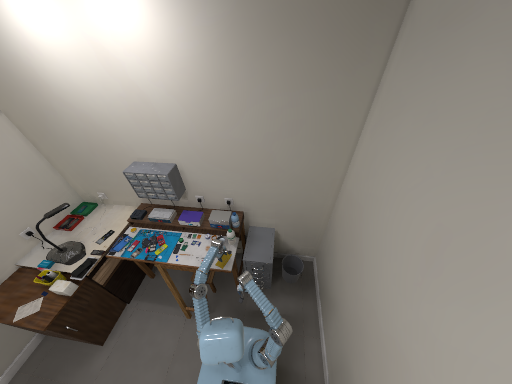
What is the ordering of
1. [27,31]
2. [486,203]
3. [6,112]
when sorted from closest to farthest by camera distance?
[486,203], [27,31], [6,112]

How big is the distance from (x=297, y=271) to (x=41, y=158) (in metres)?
2.885

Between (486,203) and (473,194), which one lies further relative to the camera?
(473,194)

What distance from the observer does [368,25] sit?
85.9cm

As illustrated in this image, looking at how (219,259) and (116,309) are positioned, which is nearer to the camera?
(219,259)

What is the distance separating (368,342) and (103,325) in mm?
2238

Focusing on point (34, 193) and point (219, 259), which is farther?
point (34, 193)

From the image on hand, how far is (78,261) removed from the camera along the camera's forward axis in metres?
1.598

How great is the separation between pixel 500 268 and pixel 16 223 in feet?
9.493

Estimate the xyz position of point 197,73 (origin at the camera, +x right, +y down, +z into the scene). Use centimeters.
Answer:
(-34.9, -70.8, 109.2)

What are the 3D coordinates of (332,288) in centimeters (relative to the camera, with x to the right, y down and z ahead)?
(65.0, 82.0, 155.4)

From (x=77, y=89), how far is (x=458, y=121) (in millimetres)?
2023

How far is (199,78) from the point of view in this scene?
1.109m

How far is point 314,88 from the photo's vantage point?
1.061 m

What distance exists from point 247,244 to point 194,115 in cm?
125.1

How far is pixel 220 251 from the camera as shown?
1397 millimetres

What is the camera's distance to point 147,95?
122.1 centimetres

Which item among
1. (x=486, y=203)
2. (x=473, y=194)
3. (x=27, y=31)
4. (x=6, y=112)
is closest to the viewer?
(x=486, y=203)

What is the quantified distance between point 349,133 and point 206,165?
1102 mm

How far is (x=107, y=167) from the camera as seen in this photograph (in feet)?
5.660

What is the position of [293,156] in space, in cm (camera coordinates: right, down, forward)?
(28.2, -26.7, 137.7)

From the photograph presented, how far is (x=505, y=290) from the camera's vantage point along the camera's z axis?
0.402 metres

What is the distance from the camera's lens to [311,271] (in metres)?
2.237
